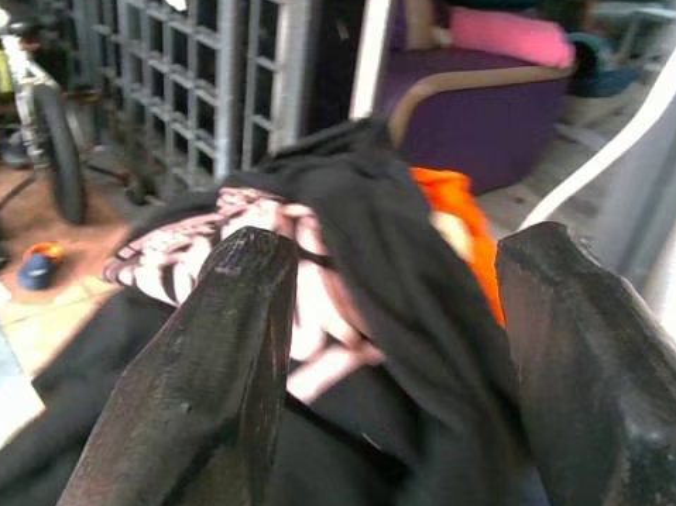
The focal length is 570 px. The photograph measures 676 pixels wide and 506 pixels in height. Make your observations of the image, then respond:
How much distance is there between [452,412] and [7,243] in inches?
56.11

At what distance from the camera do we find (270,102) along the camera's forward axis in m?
1.16

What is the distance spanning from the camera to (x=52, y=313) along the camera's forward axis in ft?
3.98

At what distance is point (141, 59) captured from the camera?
4.803 feet

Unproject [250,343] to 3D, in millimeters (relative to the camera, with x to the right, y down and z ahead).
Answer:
(-10, 11, 69)

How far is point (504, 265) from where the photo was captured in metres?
0.10

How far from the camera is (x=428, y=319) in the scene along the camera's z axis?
244 millimetres

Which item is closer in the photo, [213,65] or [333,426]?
[333,426]

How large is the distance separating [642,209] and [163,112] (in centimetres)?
117.1

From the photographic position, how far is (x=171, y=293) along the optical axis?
0.24 meters

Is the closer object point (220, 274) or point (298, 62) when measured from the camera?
point (220, 274)

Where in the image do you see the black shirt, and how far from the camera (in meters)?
[364, 247], 0.268 meters

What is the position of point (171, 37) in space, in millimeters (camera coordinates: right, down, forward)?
(-391, -508, 1322)

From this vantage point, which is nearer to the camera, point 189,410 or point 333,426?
point 189,410

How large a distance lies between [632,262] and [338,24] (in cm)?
68.3

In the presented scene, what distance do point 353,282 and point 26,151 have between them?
64.10 inches

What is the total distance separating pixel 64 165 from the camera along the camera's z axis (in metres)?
1.30

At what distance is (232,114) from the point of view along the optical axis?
3.943 ft
